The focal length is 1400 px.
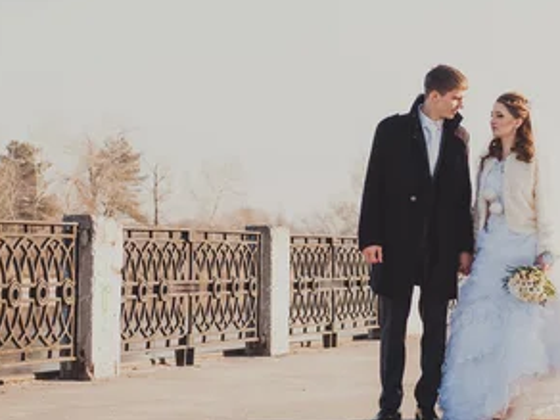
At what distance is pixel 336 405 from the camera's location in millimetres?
10069

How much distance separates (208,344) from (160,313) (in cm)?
119

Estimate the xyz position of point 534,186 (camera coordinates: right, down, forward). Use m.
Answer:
(1.56, -0.14, 8.52)

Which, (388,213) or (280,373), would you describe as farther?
(280,373)

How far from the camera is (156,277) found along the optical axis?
14.1 m

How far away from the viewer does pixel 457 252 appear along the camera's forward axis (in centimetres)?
870

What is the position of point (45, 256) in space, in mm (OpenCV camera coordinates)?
(-2008, 392, 12064)

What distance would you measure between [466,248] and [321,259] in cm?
912

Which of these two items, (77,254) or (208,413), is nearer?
(208,413)

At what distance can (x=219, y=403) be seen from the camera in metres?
10.3

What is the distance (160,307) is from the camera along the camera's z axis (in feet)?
46.2

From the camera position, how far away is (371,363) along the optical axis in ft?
48.5

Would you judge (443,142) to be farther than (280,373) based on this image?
No

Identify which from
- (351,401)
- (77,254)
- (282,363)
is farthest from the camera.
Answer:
(282,363)

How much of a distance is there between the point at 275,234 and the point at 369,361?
214 cm

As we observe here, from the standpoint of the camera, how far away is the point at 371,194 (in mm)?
8612

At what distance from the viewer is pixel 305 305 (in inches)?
682

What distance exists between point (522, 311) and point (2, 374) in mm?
5670

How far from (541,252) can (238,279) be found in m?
7.48

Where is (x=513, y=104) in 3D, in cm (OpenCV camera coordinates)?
(145, -65, 862)

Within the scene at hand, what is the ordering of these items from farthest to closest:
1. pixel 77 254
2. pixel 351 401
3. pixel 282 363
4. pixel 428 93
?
pixel 282 363
pixel 77 254
pixel 351 401
pixel 428 93

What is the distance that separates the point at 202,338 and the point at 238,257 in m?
1.18

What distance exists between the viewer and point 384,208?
862 centimetres
